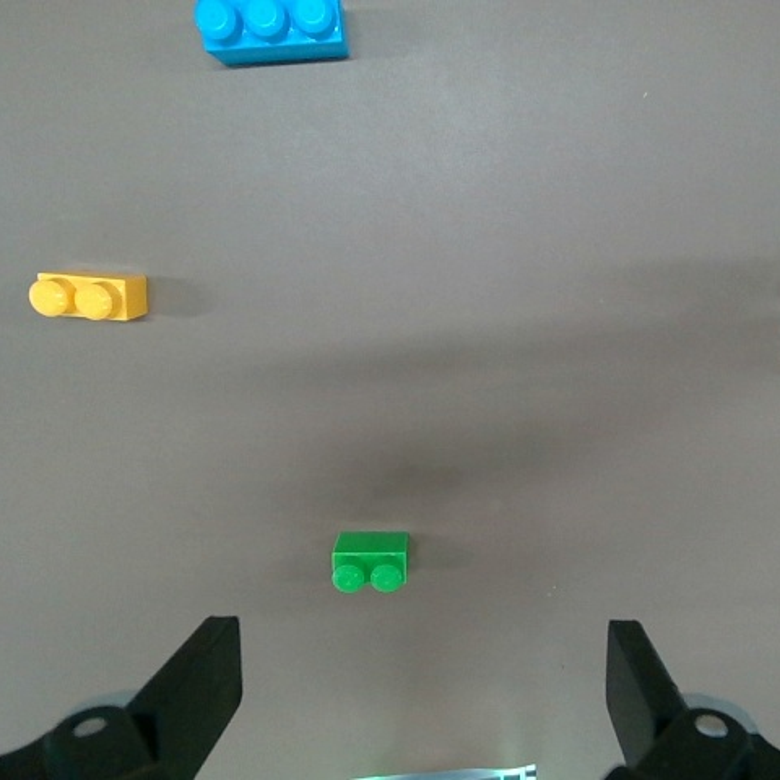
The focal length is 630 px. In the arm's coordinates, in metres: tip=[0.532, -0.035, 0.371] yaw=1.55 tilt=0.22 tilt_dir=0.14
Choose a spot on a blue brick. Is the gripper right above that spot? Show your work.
Blue brick: pixel (242, 31)
Where the gripper would land: (436, 337)
Gap right in the image: about -0.123 m
Gap up in the image: about 0.221 m
Image right, in the arm's axes = (cos(yaw), sin(yaw)) = (cos(1.55), sin(1.55)) = (0.021, 1.000)
Image up, in the arm's axes = (-sin(yaw), cos(yaw)) = (-1.000, 0.021)
Move = gap right * image right + gap up * image up = -0.123 * (0.021, 1.000) + 0.221 * (-1.000, 0.021) = (-0.224, -0.118) m
New position = tip + move = (0.532, -0.035) + (-0.224, -0.118) = (0.308, -0.153) m
Distance to move = sqrt((-0.224)^2 + (-0.118)^2) = 0.253 m
Lined up (within 0.02 m)? 0.253 >= 0.02, so no
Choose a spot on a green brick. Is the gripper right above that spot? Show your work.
Green brick: pixel (366, 556)
Where the gripper would land: (436, 337)
Gap right in the image: about -0.067 m
Gap up in the image: about -0.183 m
Image right, in the arm's axes = (cos(yaw), sin(yaw)) = (cos(1.55), sin(1.55)) = (0.021, 1.000)
Image up, in the arm's axes = (-sin(yaw), cos(yaw)) = (-1.000, 0.021)
Move = gap right * image right + gap up * image up = -0.067 * (0.021, 1.000) + (-0.183) * (-1.000, 0.021) = (0.182, -0.071) m
New position = tip + move = (0.532, -0.035) + (0.182, -0.071) = (0.714, -0.106) m
Distance to move = sqrt(0.182^2 + (-0.071)^2) = 0.195 m
Lined up (within 0.02 m)? 0.195 >= 0.02, so no
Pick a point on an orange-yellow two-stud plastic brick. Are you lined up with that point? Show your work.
Orange-yellow two-stud plastic brick: pixel (112, 296)
Where the gripper would land: (436, 337)
Gap right in the image: about -0.237 m
Gap up in the image: about 0.047 m
Image right, in the arm's axes = (cos(yaw), sin(yaw)) = (cos(1.55), sin(1.55)) = (0.021, 1.000)
Image up, in the arm's axes = (-sin(yaw), cos(yaw)) = (-1.000, 0.021)
Move = gap right * image right + gap up * image up = -0.237 * (0.021, 1.000) + 0.047 * (-1.000, 0.021) = (-0.052, -0.236) m
New position = tip + move = (0.532, -0.035) + (-0.052, -0.236) = (0.480, -0.271) m
Distance to move = sqrt((-0.052)^2 + (-0.236)^2) = 0.242 m
Lined up (within 0.02 m)? 0.242 >= 0.02, so no
